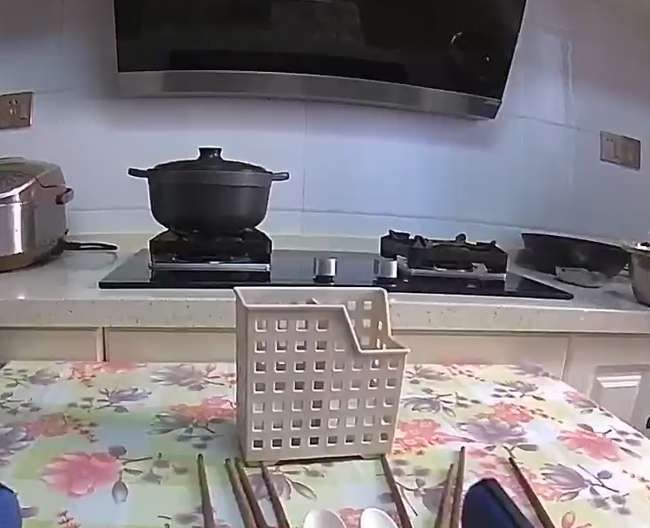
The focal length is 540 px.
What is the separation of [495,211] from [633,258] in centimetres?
51.3

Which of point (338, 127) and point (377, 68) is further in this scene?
point (338, 127)

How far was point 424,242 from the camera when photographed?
100.0 centimetres

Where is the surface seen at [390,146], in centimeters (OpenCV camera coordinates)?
(16.9, -29.9, 133.3)

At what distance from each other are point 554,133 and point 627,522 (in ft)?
4.147

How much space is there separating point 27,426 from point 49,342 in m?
0.222

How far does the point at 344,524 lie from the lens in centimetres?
37.2

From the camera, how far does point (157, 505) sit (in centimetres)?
37.0

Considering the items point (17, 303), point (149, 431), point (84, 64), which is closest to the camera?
point (149, 431)

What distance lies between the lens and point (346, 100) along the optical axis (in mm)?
1216

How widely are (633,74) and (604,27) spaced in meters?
0.172

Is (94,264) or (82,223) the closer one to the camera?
(94,264)

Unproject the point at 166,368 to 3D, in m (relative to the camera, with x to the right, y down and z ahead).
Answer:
(-0.214, 0.140, 0.693)

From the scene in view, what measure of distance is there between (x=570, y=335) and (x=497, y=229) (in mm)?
624

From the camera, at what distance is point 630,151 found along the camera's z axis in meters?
1.474

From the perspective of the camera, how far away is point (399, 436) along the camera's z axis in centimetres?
53.3

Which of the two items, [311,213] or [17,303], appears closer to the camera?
[17,303]

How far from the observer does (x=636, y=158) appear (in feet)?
4.864

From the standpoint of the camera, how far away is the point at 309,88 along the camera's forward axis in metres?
1.184

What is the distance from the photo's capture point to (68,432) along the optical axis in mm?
478

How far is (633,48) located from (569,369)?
1.211 m

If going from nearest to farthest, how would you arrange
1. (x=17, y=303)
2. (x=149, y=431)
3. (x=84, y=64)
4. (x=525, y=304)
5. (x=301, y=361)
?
(x=301, y=361), (x=149, y=431), (x=17, y=303), (x=525, y=304), (x=84, y=64)

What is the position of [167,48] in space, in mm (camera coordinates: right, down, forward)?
(-323, -480, 1066)
